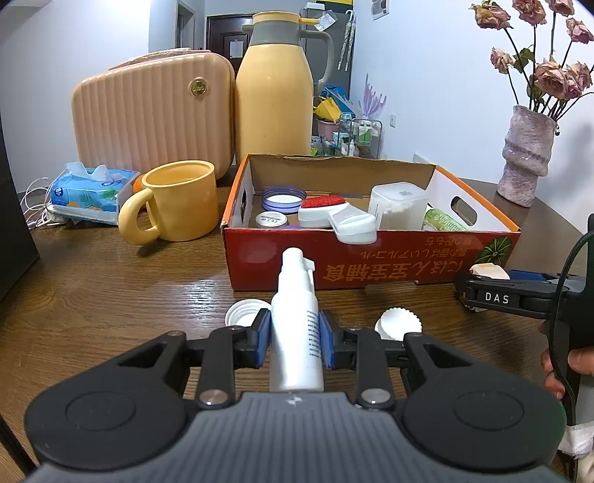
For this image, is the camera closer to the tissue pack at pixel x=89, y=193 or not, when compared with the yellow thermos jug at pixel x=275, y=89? Yes.
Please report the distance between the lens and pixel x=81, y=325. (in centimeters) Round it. Around 20 cm.
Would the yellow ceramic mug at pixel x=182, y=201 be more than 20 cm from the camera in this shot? Yes.
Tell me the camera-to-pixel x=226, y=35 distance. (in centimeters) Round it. Around 341 cm.
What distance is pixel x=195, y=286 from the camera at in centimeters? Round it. Around 26 cm.
